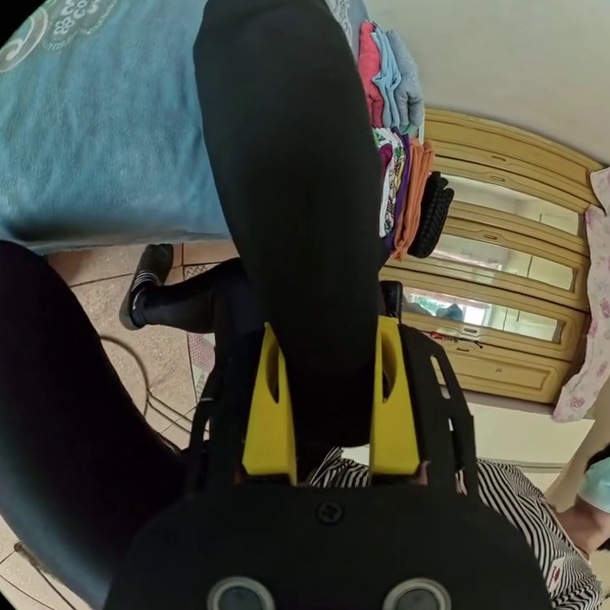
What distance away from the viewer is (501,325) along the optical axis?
4.458 ft

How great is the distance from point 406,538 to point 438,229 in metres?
1.229

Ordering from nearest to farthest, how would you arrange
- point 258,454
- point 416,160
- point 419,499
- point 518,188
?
1. point 419,499
2. point 258,454
3. point 416,160
4. point 518,188

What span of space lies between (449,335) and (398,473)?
5.792 ft

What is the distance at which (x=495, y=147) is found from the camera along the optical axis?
3.564 ft

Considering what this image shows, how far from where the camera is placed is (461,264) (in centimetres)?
139.1

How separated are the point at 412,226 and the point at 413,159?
237 mm

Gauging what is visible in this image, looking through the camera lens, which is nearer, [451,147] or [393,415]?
[393,415]

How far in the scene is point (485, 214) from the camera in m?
1.247

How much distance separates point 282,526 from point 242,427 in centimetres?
3.5

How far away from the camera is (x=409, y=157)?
0.682m

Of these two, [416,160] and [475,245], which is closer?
[416,160]

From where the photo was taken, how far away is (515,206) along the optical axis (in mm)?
1149

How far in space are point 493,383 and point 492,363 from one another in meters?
0.180

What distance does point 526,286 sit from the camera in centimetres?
122.1

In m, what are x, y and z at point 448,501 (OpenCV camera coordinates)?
(0.034, 0.047, 0.039)

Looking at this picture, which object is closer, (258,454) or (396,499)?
(396,499)

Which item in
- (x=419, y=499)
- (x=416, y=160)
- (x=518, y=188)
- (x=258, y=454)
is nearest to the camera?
(x=419, y=499)

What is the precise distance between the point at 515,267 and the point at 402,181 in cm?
122.0

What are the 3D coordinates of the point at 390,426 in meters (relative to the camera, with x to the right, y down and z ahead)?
(0.026, 0.037, 0.066)

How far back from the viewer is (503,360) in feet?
4.491

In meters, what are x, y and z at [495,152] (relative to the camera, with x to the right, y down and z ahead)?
(1.184, -1.031, 1.093)

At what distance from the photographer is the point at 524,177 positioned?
104.9cm
